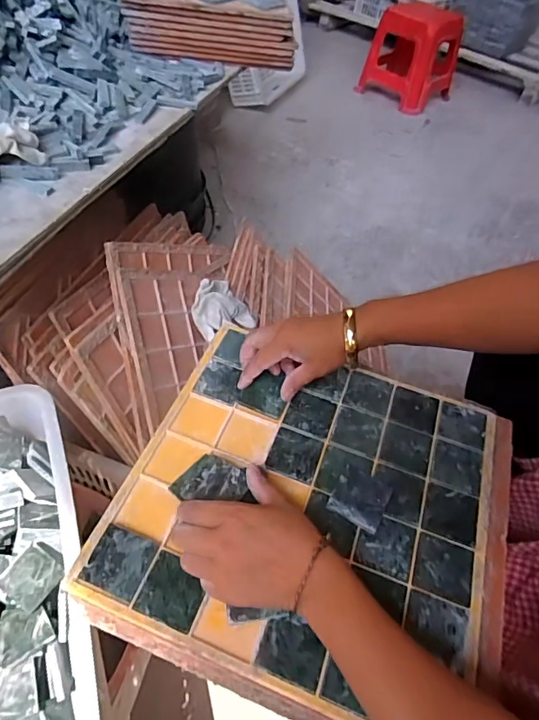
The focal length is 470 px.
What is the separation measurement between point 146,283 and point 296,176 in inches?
38.02

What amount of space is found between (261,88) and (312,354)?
1491 mm

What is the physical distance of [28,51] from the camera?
2.040 ft

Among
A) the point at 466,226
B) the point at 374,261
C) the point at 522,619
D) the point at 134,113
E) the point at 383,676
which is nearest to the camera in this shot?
the point at 383,676

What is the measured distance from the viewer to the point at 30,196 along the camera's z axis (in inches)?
20.72

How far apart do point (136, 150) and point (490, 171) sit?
4.378 ft

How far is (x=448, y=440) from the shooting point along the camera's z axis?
1.606ft

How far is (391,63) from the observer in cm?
200.3

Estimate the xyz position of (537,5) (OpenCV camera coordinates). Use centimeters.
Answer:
(103.3, -136.7, 183.7)

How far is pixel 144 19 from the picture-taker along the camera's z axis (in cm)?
74.5

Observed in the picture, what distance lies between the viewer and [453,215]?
1.374 meters

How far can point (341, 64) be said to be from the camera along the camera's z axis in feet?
6.714

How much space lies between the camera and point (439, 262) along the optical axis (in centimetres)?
125.1

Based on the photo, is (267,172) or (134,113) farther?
(267,172)

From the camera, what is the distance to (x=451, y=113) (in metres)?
1.837

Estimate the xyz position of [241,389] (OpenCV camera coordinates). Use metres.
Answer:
(-0.030, 0.032, 0.504)

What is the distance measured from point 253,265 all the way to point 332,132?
107.5cm

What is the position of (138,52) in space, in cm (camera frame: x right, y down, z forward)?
(-21.8, -50.9, 77.7)

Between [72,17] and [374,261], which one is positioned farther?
[374,261]

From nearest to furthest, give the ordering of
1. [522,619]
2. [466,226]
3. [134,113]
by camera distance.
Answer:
[522,619] < [134,113] < [466,226]

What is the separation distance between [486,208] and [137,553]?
1.408m

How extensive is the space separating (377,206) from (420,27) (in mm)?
794

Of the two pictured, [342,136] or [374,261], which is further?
[342,136]
